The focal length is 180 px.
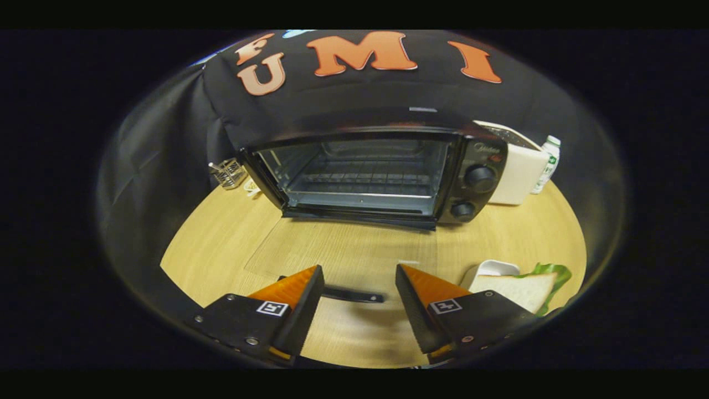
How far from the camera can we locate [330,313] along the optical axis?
0.756 feet

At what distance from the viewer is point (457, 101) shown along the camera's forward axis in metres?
0.449

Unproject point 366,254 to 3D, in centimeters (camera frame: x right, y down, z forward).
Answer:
(1.3, 9.2, 29.4)

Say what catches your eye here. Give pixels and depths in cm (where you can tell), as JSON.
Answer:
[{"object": "small bottle", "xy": [549, 163]}, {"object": "wooden table", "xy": [211, 249], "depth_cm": 36.7}, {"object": "small wire holder", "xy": [227, 173]}, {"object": "white plate", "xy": [493, 268], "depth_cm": 20.7}, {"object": "black toaster oven", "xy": [381, 172], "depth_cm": 38.9}, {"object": "white appliance", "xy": [518, 172]}]

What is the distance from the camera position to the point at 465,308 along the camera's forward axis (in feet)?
0.214

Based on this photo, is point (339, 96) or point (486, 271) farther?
point (339, 96)

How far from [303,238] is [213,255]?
288mm

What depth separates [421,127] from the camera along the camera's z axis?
0.537 feet

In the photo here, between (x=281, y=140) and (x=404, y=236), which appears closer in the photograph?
(x=281, y=140)

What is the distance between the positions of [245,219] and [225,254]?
12.3cm

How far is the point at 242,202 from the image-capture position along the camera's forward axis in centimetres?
47.2

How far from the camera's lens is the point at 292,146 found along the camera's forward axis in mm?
234

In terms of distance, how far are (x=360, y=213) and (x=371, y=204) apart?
1.03 inches

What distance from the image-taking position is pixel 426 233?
294 mm

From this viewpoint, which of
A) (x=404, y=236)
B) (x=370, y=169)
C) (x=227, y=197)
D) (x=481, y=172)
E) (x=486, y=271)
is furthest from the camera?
(x=227, y=197)

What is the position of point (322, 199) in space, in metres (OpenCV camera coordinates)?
(-0.072, -0.017, 0.354)

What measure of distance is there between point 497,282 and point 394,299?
0.533ft

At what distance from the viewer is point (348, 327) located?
20.9cm
